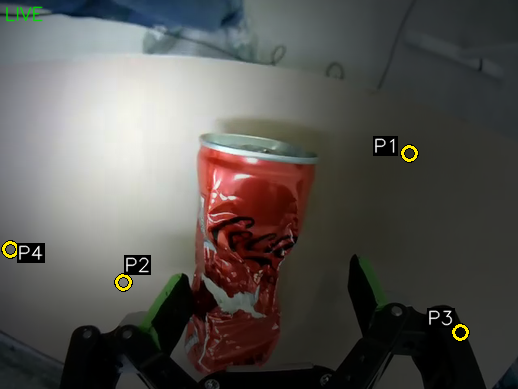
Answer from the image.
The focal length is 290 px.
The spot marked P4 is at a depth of 192 millimetres.
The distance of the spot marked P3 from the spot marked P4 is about 308 millimetres.
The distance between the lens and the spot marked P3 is 76 millimetres.
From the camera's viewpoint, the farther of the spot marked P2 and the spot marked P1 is the spot marked P2.
